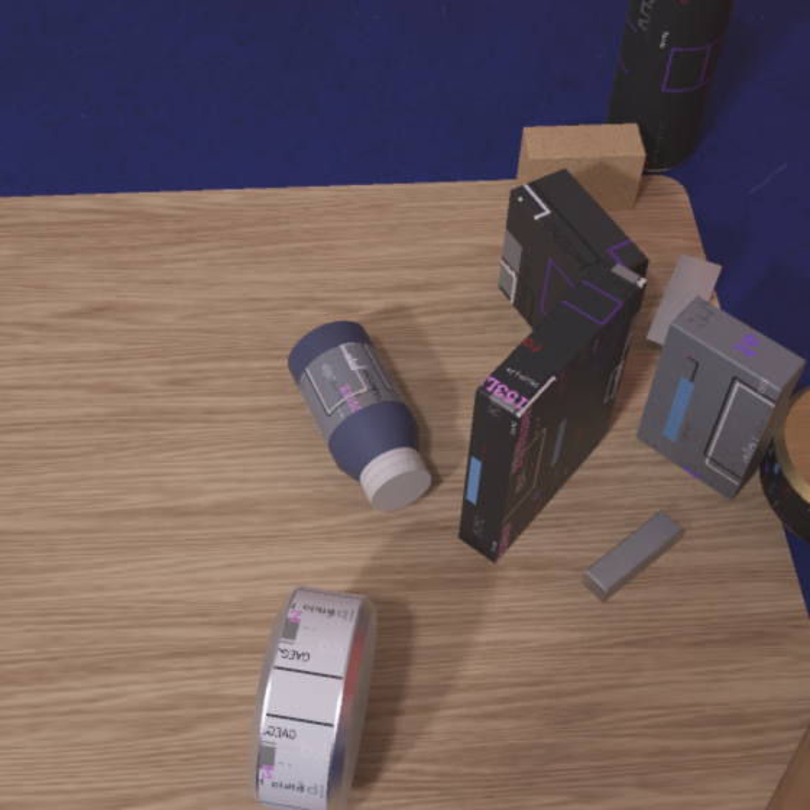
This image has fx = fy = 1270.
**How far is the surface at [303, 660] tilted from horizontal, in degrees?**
3

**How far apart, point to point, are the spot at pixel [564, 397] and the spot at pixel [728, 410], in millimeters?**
87

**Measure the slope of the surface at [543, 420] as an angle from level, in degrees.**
90

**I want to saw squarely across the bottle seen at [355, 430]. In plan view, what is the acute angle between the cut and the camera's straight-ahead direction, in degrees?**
66

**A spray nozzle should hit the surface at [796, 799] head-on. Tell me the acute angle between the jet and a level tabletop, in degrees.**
90

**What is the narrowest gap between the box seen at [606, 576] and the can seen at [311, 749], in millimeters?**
104

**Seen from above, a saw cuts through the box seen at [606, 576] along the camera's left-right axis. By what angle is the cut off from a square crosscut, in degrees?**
48

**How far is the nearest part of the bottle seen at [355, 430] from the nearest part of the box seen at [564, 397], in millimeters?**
22

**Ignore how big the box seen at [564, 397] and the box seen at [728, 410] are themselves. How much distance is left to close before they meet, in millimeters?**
15

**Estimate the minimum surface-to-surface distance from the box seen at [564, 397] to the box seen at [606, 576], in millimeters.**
36

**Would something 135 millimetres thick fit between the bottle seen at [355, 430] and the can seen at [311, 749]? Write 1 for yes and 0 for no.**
0

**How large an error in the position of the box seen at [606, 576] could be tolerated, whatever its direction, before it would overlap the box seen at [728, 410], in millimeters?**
33

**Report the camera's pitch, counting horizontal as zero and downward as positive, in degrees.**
54

